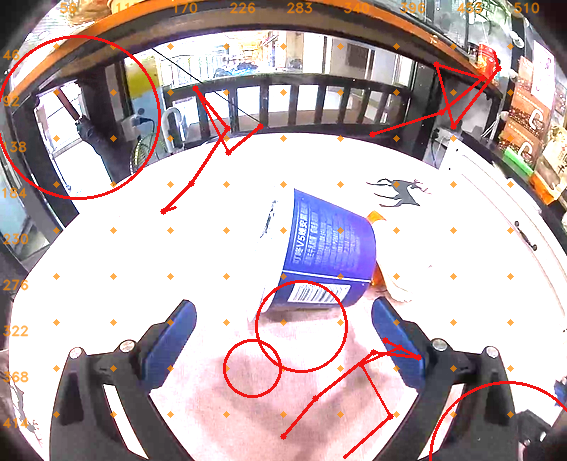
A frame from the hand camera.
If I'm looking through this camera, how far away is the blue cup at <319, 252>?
The depth is 102 millimeters.
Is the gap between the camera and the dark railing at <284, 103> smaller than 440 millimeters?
No
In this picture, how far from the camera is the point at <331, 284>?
About 107 millimeters from the camera.
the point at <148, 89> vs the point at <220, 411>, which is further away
The farther one is the point at <148, 89>.
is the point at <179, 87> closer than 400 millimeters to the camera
No
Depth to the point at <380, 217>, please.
It's roughly 173 millimeters from the lens.
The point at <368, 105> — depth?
It's roughly 1026 millimeters from the lens.
